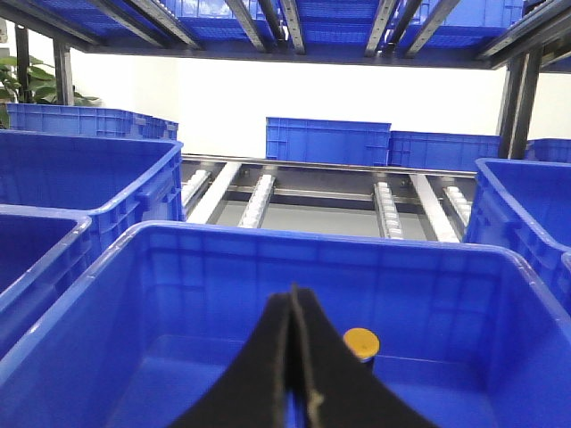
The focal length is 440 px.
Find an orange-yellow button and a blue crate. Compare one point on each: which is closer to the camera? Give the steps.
Orange-yellow button: pixel (361, 341), depth ≈ 46.3 cm
Blue crate: pixel (224, 259), depth ≈ 51.5 cm
Compare the depths: 46.3 < 51.5
Closer to the camera: orange-yellow button
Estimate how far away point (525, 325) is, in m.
0.425
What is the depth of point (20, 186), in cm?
87.9
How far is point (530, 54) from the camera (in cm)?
175.0
